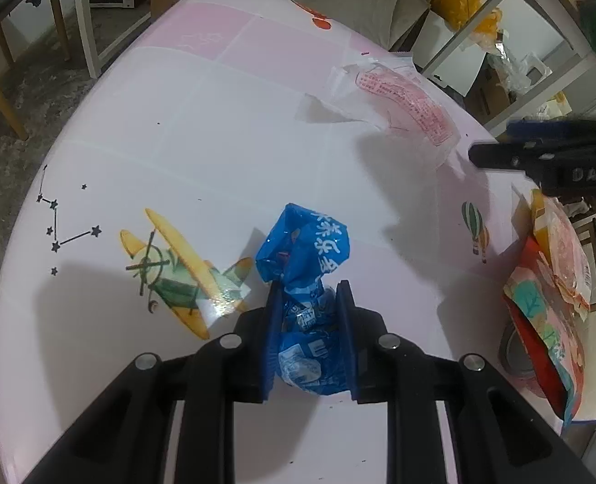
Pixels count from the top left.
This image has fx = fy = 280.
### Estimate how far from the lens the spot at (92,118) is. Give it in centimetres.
13.7

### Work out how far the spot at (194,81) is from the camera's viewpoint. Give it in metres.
0.168

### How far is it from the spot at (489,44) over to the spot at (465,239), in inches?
58.1

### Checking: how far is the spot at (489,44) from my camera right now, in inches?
35.8

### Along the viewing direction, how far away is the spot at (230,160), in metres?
0.161

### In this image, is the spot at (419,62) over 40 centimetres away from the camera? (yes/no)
yes

